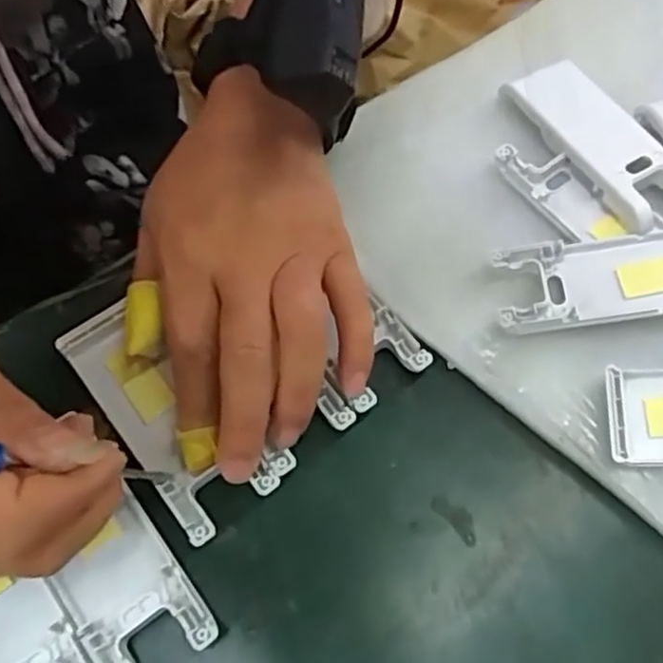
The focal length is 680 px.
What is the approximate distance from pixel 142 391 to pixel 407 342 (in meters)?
0.11

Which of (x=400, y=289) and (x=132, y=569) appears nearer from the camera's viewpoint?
(x=132, y=569)

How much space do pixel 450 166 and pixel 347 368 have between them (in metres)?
0.12

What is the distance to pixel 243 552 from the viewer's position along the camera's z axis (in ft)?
0.87

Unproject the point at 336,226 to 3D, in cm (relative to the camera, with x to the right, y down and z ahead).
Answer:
(0.3, -4.4, 29.0)

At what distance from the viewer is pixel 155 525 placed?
26.6 cm

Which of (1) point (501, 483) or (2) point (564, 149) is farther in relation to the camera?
(2) point (564, 149)

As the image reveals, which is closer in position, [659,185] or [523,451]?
[523,451]

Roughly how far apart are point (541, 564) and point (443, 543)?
39 mm

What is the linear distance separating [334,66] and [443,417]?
14.2cm

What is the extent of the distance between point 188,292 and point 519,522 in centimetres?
15.6

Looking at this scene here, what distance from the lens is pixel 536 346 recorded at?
28.2cm

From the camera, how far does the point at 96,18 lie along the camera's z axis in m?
0.46

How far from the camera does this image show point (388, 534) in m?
0.26

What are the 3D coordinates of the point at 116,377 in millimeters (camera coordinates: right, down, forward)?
(-89, 20, 295)

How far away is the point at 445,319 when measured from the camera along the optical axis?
0.954 ft

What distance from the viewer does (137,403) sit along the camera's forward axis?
0.29 metres

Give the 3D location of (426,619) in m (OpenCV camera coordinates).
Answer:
(0.036, 0.109, 0.250)

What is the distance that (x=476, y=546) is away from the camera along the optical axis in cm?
25.8

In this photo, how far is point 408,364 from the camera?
28.3 centimetres

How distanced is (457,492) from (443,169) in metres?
0.16
